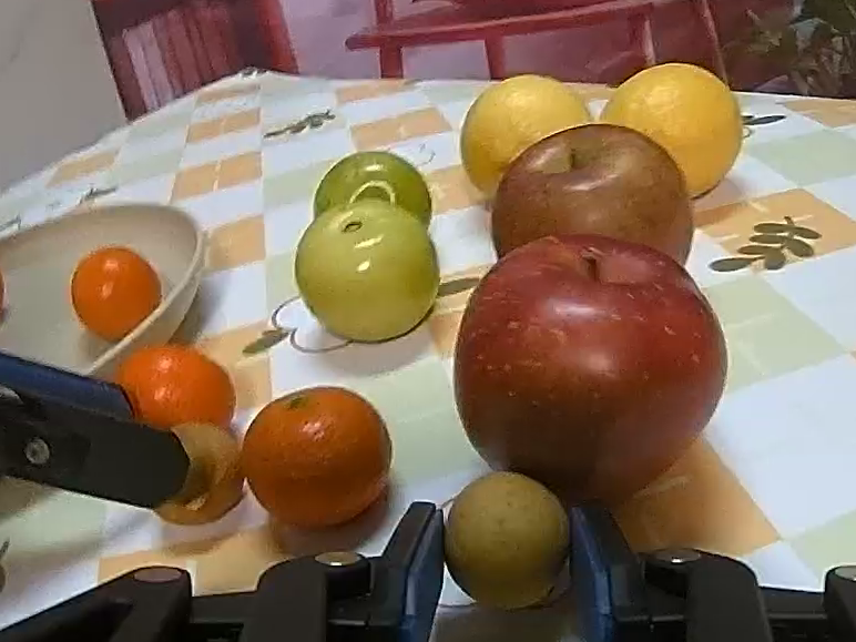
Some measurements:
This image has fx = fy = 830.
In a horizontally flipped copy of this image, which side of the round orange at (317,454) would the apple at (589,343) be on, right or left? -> left
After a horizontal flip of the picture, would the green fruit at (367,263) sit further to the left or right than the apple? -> right
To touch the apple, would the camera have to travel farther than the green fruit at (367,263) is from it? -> no
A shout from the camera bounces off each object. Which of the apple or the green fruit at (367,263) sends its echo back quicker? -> the apple
